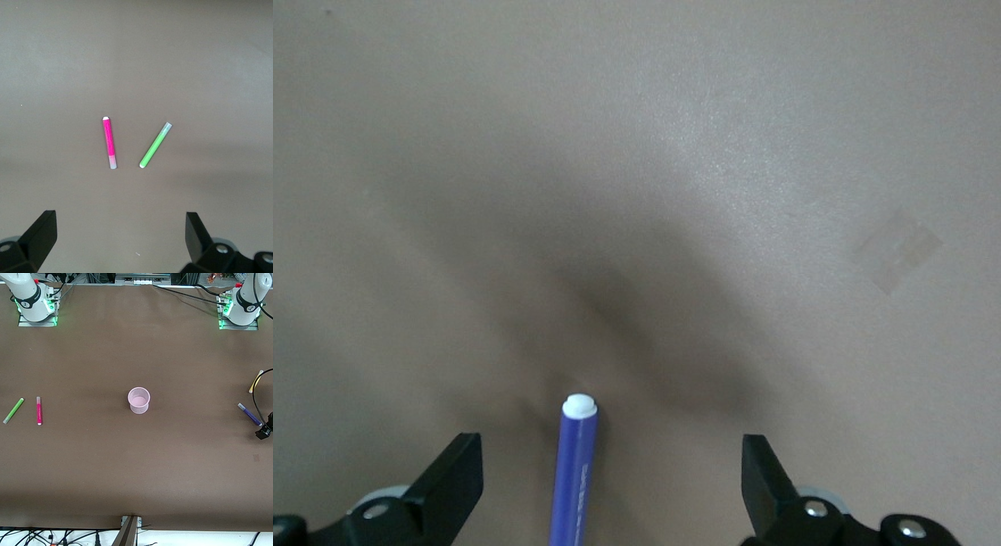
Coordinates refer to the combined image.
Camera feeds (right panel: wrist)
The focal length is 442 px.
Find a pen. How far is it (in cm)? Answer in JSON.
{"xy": [576, 472], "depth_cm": 19.1}
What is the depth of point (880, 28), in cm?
16.1
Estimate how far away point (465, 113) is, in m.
0.180
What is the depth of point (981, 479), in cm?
18.6
